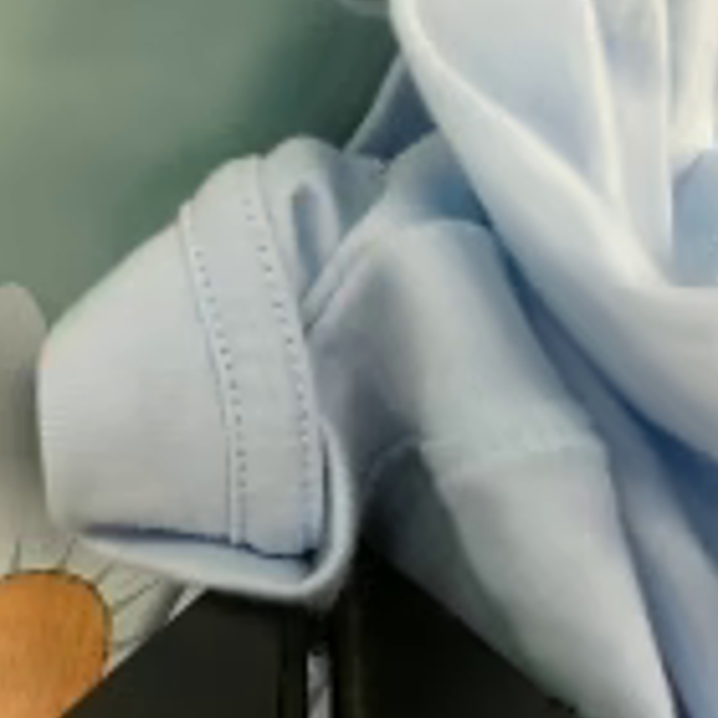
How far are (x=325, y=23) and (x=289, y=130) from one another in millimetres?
16

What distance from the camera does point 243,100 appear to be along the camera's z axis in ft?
0.579

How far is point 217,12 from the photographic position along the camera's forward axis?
0.168 m

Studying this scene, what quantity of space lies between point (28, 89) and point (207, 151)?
3.1 cm

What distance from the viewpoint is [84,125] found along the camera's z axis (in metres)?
0.159

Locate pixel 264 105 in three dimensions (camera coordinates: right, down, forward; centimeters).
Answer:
(-1.4, -3.7, 17.9)

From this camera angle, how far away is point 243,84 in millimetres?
175

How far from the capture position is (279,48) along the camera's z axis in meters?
0.178

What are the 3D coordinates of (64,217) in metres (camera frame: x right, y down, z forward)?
(-0.039, -0.019, 0.162)

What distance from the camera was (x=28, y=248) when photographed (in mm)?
159

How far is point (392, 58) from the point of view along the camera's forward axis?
7.63 inches

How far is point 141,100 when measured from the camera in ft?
0.538

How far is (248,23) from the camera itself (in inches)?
6.78

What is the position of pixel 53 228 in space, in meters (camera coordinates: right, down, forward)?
(-0.040, -0.017, 0.161)
